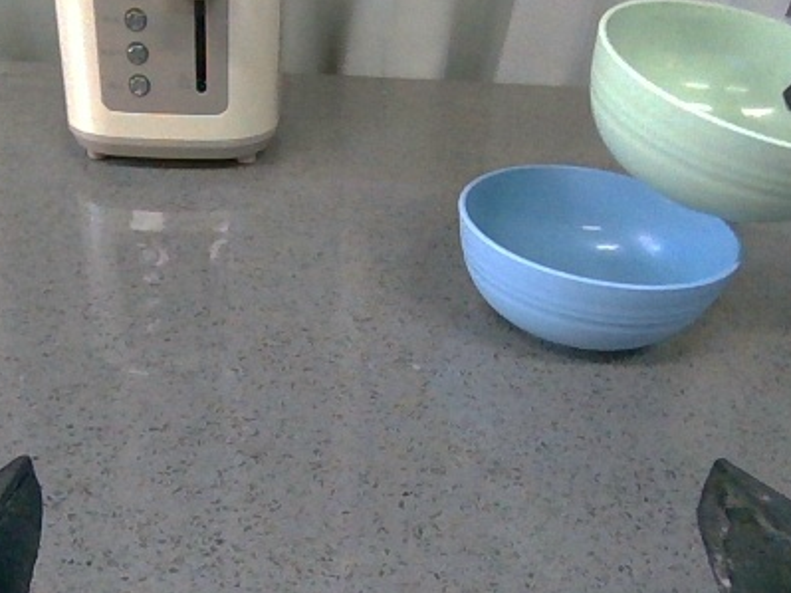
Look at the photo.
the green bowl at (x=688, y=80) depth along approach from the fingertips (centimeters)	32.1
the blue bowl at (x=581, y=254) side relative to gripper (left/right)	right
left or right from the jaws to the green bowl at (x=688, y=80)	right
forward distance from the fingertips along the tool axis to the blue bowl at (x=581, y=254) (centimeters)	32.3
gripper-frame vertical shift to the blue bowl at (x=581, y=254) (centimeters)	11.9 down
